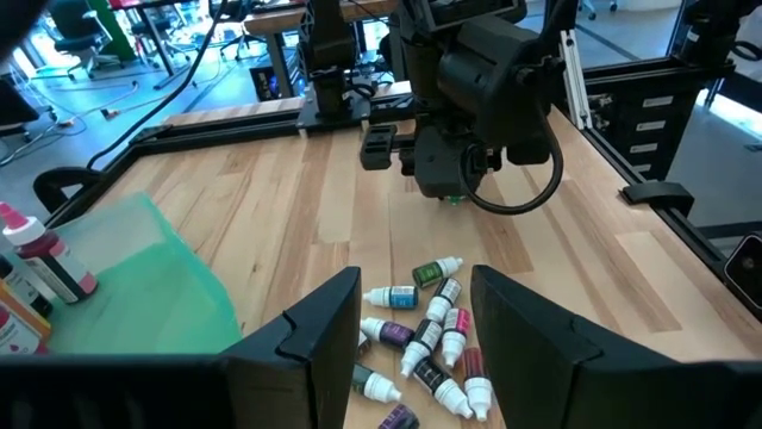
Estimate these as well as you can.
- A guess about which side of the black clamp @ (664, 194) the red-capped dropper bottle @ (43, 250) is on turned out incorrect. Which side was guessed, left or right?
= right
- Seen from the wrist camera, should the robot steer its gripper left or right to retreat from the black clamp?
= left
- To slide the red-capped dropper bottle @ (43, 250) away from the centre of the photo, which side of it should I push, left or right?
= right
